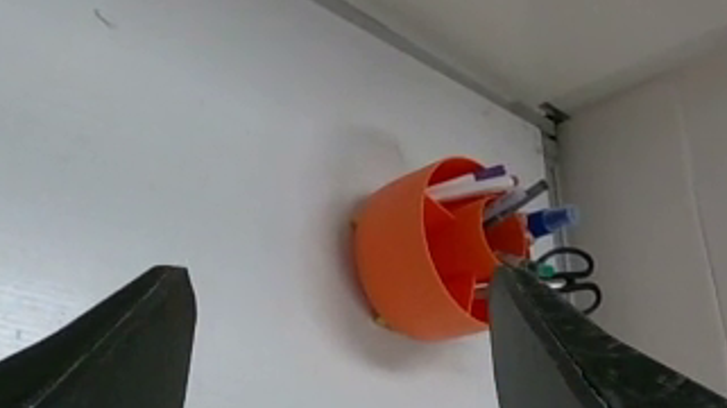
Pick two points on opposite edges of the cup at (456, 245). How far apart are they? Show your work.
Physical size ≈ 14.4 cm
Opposite edges: (366, 291), (518, 215)
Size in the image = sqrt((518 - 366)^2 + (291 - 215)^2) = 170 px
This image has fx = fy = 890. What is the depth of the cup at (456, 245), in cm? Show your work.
Distance from the camera = focal length * physical size / size in the image = 890 * 14.4 / 170 = 75.4 cm
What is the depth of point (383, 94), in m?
0.871
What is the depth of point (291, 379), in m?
0.673
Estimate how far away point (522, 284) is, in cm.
12.9
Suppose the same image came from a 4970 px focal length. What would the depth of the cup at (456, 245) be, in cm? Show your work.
Distance from the camera = focal length * physical size / size in the image = 4970 * 14.4 / 170 = 421.0 cm
